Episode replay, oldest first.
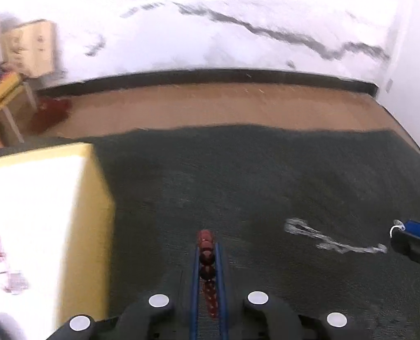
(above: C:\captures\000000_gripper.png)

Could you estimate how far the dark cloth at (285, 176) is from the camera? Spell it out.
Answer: Fifteen inches.
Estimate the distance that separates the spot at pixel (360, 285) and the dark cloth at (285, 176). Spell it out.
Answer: Eight inches.
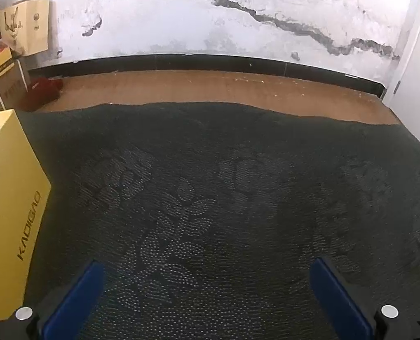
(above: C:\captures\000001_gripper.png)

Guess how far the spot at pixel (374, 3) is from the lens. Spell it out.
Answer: Forty-three inches.
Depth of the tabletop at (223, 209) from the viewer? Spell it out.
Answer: Ten inches.
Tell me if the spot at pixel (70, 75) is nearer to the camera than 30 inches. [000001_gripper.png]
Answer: No.
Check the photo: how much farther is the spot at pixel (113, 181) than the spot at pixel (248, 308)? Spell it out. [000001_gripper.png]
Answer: Three inches.
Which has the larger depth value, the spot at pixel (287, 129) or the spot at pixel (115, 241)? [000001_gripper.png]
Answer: The spot at pixel (287, 129).
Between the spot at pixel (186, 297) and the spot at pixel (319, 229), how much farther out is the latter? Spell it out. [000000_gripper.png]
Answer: Nine inches.
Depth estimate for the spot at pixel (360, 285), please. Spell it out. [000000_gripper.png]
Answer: Ten inches.
